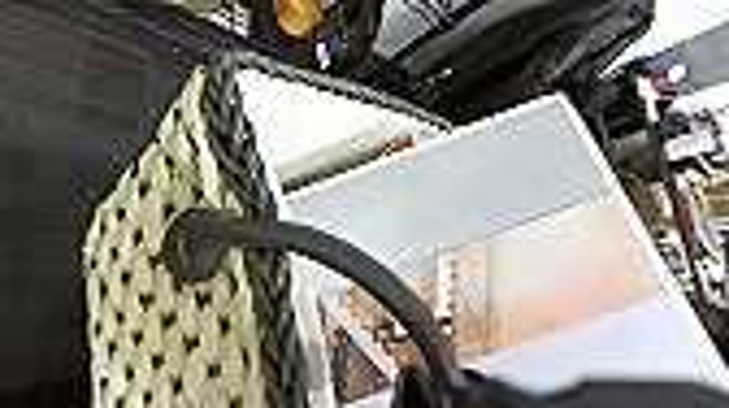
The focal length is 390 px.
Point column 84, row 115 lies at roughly 27in from the camera.
